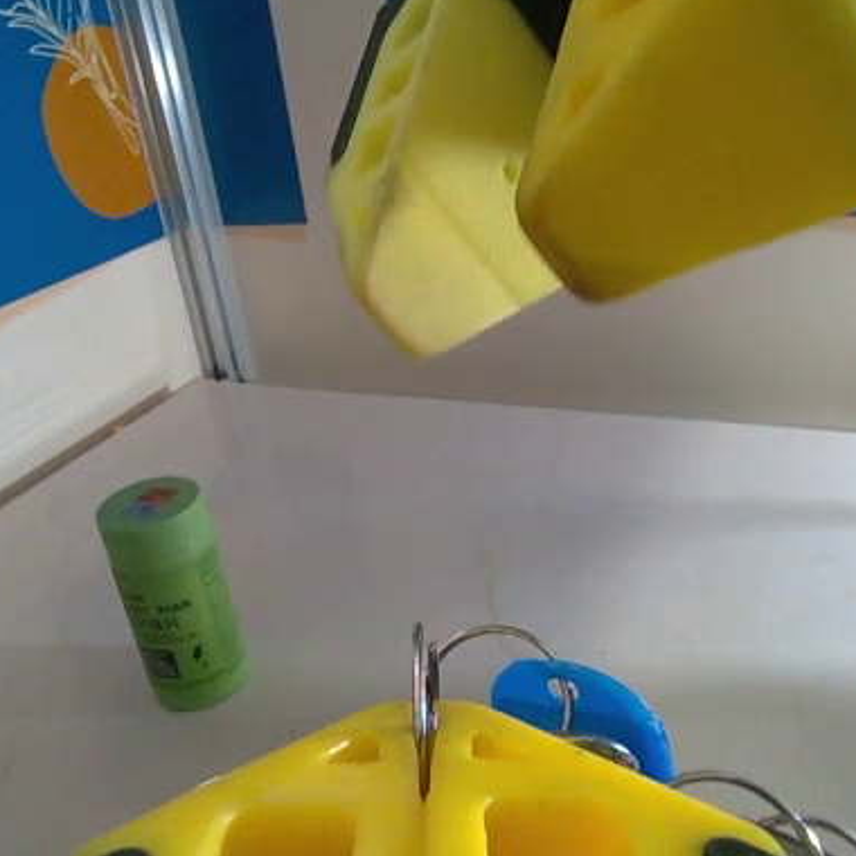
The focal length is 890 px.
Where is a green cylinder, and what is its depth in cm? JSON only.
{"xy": [158, 537], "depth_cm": 39.5}
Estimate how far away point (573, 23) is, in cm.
9.3
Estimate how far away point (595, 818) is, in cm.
7.1
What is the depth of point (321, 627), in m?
0.48
